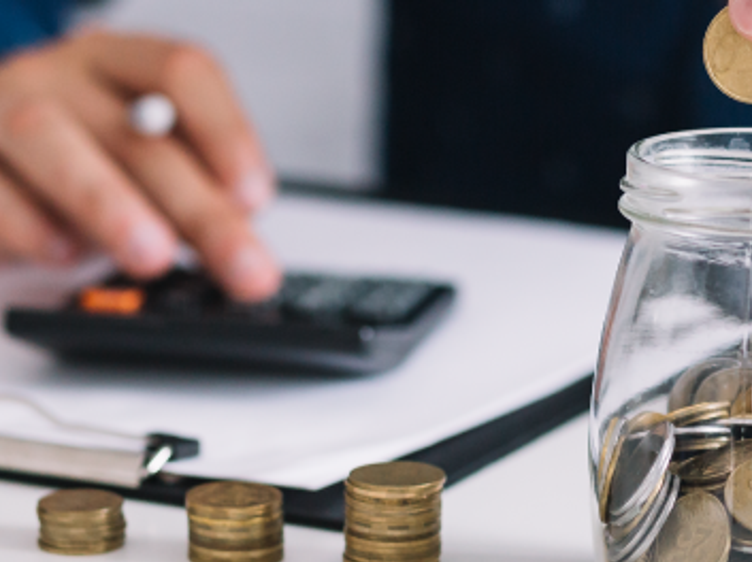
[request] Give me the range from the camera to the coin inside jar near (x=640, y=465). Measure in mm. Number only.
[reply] 459
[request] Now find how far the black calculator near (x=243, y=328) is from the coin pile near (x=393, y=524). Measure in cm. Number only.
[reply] 15.8
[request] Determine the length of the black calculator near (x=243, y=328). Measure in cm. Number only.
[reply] 13.4
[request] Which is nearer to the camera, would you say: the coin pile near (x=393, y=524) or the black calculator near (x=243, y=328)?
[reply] coin pile
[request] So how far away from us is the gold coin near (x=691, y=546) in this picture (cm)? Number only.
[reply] 45.2
